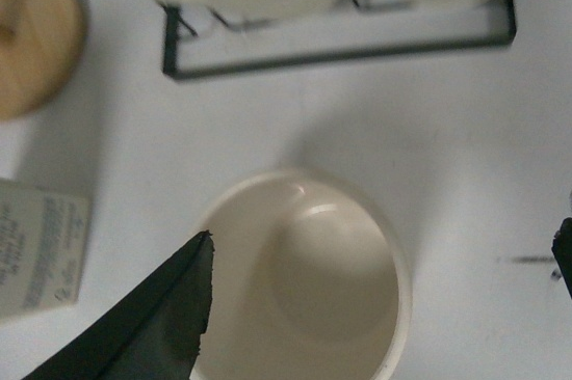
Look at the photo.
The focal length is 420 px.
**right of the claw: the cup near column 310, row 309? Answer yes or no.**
no

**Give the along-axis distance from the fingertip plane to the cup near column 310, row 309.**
Approx. 7.5 cm.

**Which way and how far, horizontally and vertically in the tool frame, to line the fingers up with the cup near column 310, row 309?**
Left by 2.1 cm, down by 12.6 cm.

